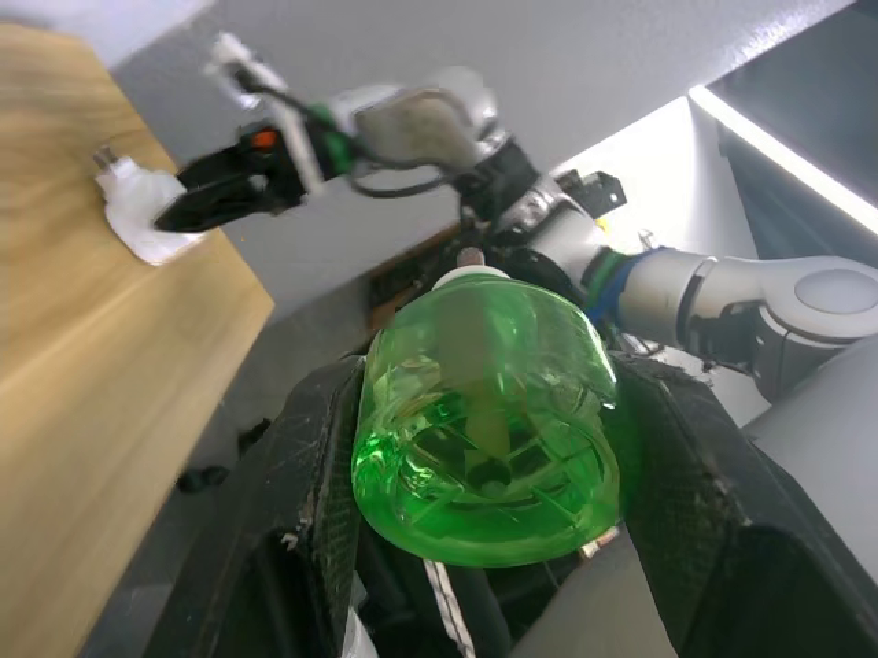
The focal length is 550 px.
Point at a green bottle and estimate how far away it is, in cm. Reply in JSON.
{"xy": [486, 466], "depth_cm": 7.9}
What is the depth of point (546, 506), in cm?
8.3
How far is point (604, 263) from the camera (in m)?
0.366
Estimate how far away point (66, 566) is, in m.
0.236
